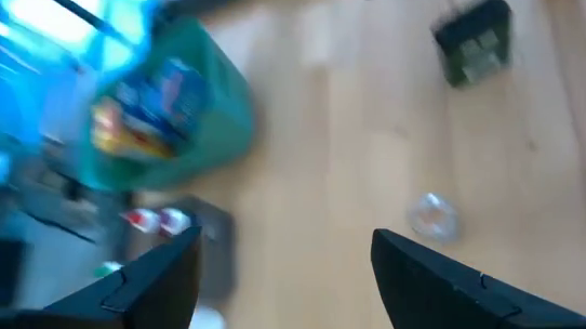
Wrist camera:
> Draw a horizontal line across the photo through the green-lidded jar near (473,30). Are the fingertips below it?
Yes.
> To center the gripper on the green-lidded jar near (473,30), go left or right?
Right.
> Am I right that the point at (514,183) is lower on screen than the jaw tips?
No.
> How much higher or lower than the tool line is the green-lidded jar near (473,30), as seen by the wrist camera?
Up: 0.077 metres.
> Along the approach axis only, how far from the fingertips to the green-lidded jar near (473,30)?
0.242 metres.
